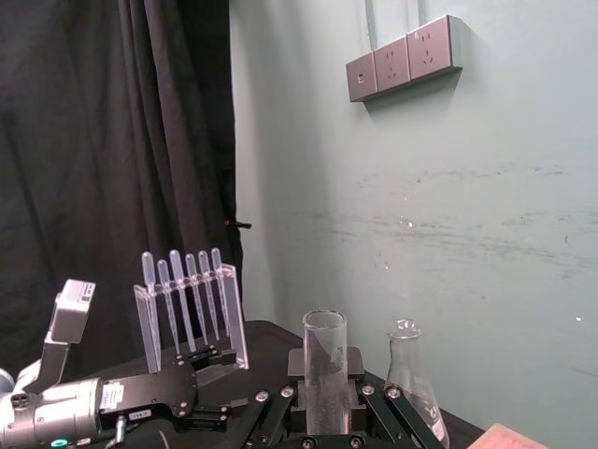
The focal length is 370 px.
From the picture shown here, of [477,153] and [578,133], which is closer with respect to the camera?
[578,133]

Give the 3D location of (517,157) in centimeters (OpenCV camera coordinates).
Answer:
(37.3, -12.7, 63.3)

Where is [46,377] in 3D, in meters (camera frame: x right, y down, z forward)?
(-0.240, 0.138, 0.342)

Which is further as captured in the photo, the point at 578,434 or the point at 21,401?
the point at 578,434

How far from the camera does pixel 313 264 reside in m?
1.21

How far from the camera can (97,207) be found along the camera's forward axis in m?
1.15

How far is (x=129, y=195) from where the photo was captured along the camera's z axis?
113.6cm

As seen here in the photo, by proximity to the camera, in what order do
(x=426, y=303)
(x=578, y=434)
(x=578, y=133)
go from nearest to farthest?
(x=578, y=133) → (x=578, y=434) → (x=426, y=303)

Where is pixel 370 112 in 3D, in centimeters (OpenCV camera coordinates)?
(16.6, -28.7, 89.4)

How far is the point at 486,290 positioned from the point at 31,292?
1.25 meters

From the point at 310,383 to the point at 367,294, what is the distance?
2.950ft

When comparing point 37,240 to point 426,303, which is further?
point 37,240

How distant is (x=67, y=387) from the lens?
379 mm

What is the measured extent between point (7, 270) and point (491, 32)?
1359mm

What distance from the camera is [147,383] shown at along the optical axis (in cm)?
40.9

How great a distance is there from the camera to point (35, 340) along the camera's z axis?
1.12 meters

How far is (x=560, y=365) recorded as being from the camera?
0.63m

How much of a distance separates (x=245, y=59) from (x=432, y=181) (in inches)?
35.79

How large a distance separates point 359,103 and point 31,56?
94.5cm

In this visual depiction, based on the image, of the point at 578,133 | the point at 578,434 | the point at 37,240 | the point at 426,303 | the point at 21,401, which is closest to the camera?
the point at 21,401

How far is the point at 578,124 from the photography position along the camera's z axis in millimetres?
553

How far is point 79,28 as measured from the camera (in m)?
1.10

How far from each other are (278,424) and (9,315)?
129.7cm
